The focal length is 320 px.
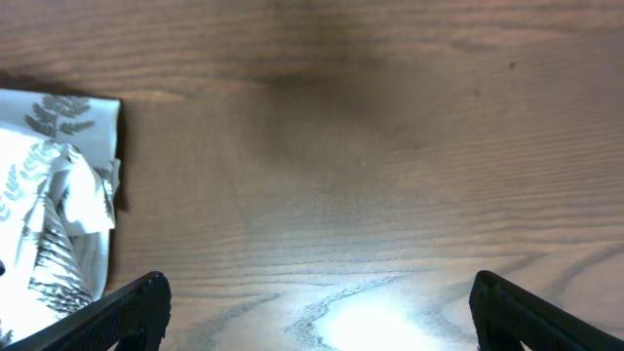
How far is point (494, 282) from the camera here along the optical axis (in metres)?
0.084

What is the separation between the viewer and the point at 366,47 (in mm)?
279

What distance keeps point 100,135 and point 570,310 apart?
0.418 m

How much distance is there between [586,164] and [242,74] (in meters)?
0.307

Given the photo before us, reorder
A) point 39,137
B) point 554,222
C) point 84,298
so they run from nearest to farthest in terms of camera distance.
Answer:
1. point 39,137
2. point 84,298
3. point 554,222

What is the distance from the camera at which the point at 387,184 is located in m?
0.273

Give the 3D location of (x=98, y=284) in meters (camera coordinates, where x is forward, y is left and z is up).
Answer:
(0.267, 0.184, -0.092)

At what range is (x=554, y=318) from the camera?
0.214 ft

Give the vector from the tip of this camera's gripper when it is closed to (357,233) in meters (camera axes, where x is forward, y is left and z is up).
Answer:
(0.177, -0.038, -0.016)

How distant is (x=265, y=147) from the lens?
279mm

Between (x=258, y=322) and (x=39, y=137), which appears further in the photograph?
(x=258, y=322)

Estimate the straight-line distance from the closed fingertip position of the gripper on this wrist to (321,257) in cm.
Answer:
18.2

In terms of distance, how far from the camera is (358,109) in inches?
10.91

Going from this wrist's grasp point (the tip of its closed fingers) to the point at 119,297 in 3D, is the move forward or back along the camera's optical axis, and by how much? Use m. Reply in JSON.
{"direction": "back", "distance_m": 0.022}

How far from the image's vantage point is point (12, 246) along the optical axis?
0.638 ft

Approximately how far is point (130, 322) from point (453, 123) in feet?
0.884

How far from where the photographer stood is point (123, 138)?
286 mm

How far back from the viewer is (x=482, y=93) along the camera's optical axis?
0.273 metres

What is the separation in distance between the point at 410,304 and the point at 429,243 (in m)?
0.054

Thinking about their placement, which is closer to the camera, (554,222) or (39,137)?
(39,137)

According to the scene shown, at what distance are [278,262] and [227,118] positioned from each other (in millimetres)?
135

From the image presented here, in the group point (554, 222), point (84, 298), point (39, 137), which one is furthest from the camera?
point (554, 222)

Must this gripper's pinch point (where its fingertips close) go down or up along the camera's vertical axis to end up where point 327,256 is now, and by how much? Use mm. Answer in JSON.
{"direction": "down", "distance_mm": 36}

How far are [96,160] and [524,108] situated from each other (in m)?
0.360

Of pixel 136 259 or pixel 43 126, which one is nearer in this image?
pixel 43 126

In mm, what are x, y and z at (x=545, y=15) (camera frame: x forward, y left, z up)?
(273, -201, 140)

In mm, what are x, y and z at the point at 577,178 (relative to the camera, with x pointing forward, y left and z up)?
(266, -224, -2)
